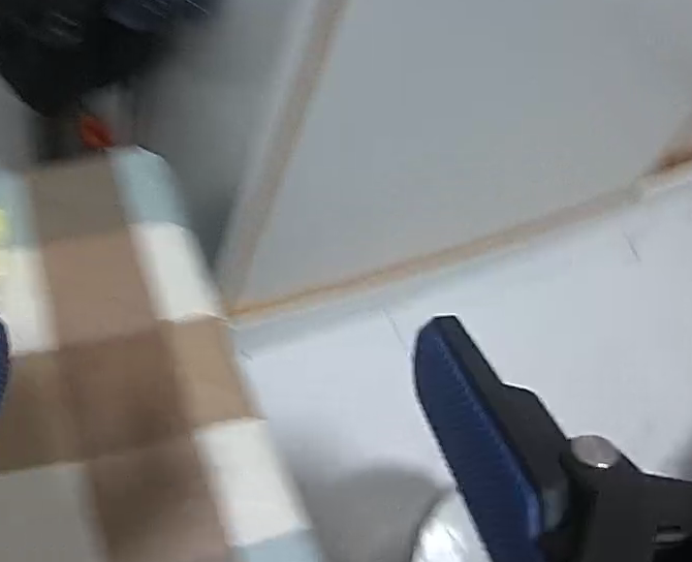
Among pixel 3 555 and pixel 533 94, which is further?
pixel 533 94

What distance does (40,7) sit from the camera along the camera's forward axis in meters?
0.409

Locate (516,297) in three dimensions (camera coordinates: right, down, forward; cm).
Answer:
(26.7, 3.1, 96.8)

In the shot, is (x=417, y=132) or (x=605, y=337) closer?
(x=417, y=132)

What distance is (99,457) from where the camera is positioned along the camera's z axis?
10.83 inches

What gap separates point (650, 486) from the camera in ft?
0.263

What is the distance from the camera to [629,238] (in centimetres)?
113.1

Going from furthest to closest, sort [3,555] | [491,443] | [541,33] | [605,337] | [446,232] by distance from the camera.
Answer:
[605,337]
[446,232]
[541,33]
[3,555]
[491,443]

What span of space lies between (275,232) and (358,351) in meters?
0.322

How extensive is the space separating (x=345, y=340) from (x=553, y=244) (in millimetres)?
432

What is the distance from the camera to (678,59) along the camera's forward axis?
2.178 feet

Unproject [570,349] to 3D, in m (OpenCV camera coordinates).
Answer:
(0.353, 0.116, 0.952)

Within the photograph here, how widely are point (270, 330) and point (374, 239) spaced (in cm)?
17.9

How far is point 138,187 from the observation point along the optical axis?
350 mm

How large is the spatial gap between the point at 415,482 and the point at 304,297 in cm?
28.1

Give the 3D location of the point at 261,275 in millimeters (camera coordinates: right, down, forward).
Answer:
(-83, -5, 625)

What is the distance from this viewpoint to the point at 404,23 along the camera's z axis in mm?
388

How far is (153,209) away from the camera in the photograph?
1.134 feet

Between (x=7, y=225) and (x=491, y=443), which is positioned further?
(x=7, y=225)

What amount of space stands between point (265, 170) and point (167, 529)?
27.9cm

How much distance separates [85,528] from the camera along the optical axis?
0.257 m

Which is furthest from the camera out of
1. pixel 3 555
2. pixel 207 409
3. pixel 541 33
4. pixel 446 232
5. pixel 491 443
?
pixel 446 232

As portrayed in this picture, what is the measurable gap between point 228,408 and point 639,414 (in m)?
0.839
